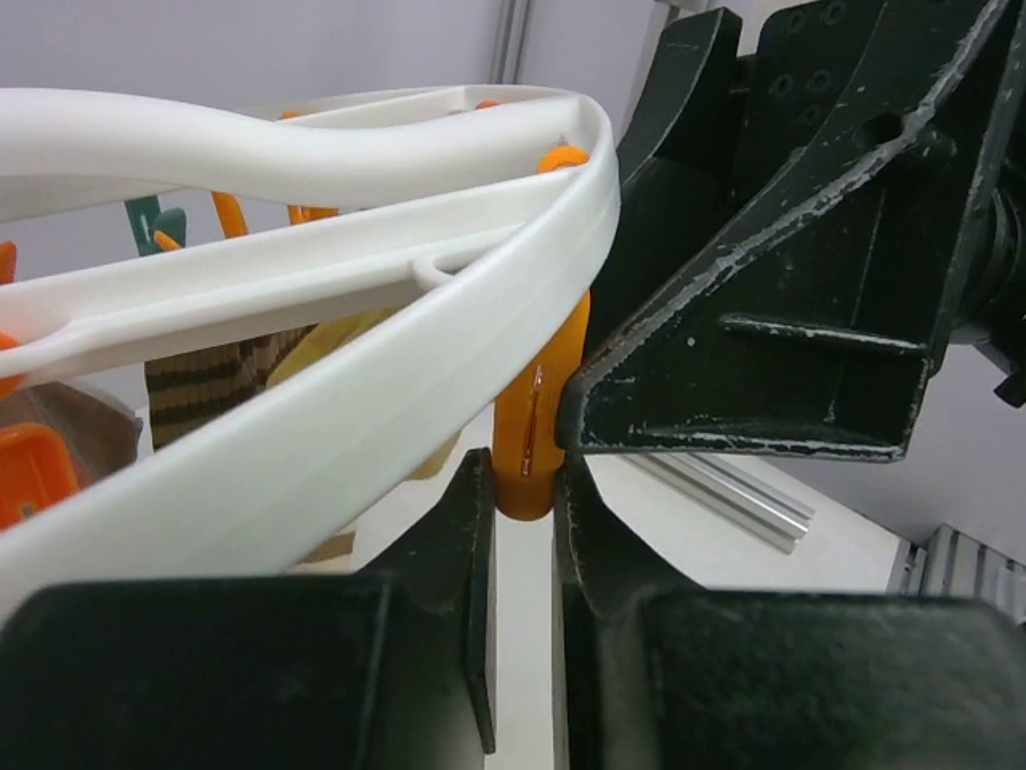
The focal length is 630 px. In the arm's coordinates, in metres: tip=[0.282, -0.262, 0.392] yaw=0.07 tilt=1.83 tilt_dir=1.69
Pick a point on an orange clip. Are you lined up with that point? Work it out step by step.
Orange clip: at (529, 417)
Spot straight below the gripper: (525, 466)
Error right in the picture ≈ -0.003 m
Error up in the picture ≈ -0.017 m (measured in the arm's xy plane; from this camera angle, the point appears above the landing spot)
Picture right, in the arm's axes = (cos(yaw), sin(yaw)) = (cos(0.07), sin(0.07)) = (0.998, 0.070)
Picture up, in the arm's axes = (-sin(yaw), cos(yaw)) = (-0.070, 0.998)
Move = error right × picture right + error up × picture up = -0.003 × (0.998, 0.070) + (-0.017) × (-0.070, 0.998) = (-0.002, -0.017) m
Target = tip + move = (0.282, -0.262) + (-0.002, -0.017) = (0.280, -0.279) m
Distance to move = √((-0.002)² + (-0.017)²) = 0.017 m
Lined up (within 0.02 m)? 0.017 < 0.02, so yes
